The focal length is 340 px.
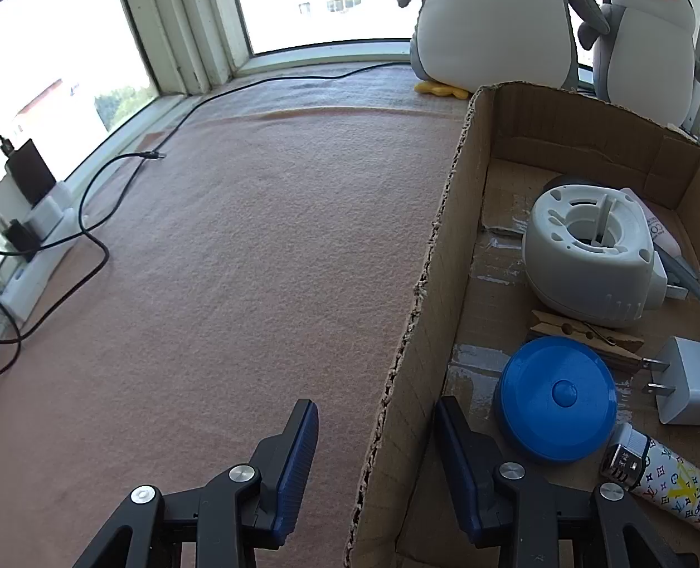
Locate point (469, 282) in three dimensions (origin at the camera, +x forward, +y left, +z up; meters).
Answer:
(0.157, -0.057, 0.002)

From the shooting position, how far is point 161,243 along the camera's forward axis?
224 mm

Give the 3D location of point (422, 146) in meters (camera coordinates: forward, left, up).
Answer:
(0.242, -0.053, 0.105)

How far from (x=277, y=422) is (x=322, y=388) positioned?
0.02 metres

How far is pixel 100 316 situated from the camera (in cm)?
19.3

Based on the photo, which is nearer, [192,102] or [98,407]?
[98,407]

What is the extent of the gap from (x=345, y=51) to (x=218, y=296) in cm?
41.1

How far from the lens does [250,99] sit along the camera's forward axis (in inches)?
14.98

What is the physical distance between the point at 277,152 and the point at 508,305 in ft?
0.71

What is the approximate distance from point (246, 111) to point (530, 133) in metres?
0.31

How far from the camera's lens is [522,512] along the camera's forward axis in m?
0.05

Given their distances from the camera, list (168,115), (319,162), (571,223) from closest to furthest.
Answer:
(571,223) → (319,162) → (168,115)

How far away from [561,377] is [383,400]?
7.8 centimetres

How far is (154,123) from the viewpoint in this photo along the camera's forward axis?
1.314 feet

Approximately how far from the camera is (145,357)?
0.543 ft

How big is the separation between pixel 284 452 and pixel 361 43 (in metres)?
0.52

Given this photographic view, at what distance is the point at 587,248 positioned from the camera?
104 mm

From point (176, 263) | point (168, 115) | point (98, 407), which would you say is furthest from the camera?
point (168, 115)

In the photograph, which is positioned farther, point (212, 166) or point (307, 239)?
point (212, 166)

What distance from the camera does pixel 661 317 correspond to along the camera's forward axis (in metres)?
0.12

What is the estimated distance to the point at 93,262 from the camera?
23.3 cm

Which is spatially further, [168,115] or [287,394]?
[168,115]

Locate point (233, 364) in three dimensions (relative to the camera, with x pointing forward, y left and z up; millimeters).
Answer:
(154, 56, -37)
